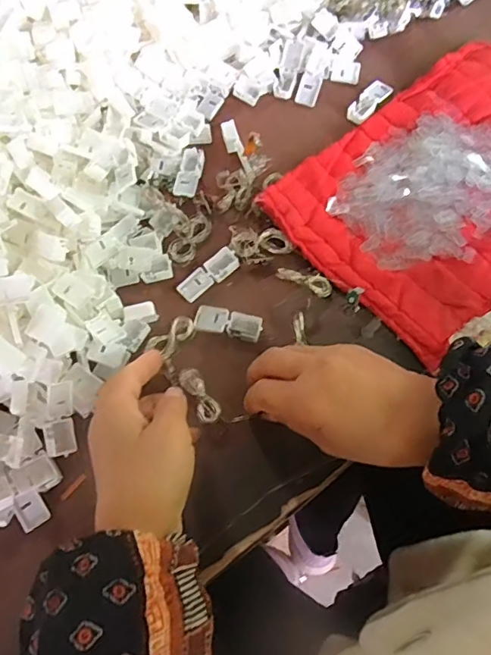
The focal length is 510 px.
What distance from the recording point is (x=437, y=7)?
20.71 inches

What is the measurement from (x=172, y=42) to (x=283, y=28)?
11.9 centimetres

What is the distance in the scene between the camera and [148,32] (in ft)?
1.553

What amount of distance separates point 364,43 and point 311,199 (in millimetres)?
199

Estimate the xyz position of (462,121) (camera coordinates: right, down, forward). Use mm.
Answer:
(203, -193, 477)

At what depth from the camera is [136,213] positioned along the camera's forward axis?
434mm

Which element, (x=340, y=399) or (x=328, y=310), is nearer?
(x=340, y=399)

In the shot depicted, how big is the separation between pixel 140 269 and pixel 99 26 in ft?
0.720

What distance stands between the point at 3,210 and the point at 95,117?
0.145 m

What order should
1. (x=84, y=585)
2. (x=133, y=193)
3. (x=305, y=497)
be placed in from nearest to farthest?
(x=84, y=585) → (x=305, y=497) → (x=133, y=193)

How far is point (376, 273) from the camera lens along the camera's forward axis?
0.419 meters

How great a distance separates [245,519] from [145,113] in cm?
36.9

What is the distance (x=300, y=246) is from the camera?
0.426 m

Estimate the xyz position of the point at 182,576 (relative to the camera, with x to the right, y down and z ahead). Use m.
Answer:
(-0.033, 0.130, 0.266)

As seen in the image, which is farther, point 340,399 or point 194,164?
point 194,164

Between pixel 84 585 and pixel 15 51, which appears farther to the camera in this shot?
pixel 15 51

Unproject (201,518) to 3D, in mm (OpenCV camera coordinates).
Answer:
(-31, 135, 359)

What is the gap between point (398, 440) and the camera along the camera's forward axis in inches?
11.92

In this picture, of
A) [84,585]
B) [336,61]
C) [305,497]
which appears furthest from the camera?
[336,61]

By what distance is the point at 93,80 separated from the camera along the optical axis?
449mm

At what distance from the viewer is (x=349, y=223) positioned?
1.444 feet

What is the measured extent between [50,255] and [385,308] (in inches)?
10.31

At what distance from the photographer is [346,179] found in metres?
0.457
